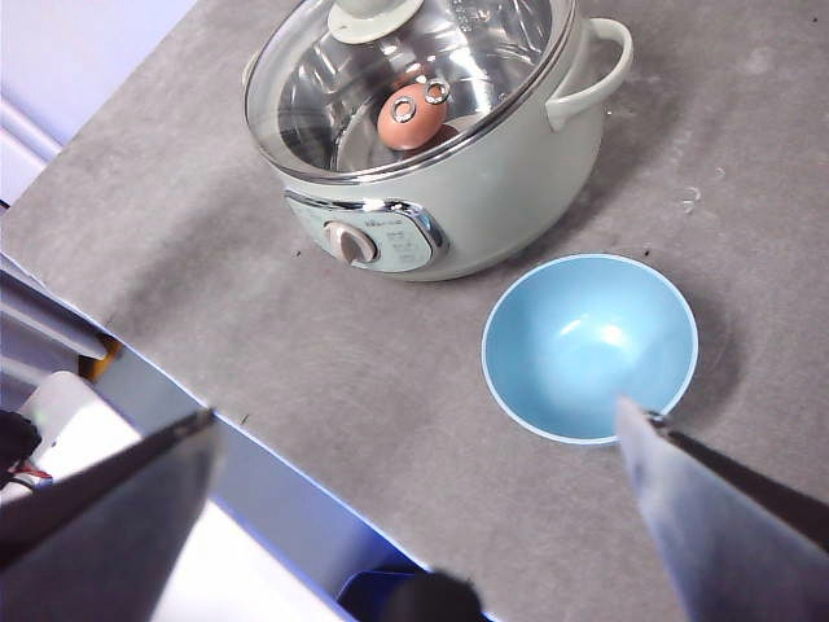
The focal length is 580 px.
The blue bowl @ <591, 329>, as compared with the reddish-brown oval egg, is found further to the right in the image.
The vertical direction in the image that takes the gripper away from the reddish-brown oval egg is down.
Vertical direction in the photo, the blue bowl @ <591, 329> to the reddish-brown oval egg: up.
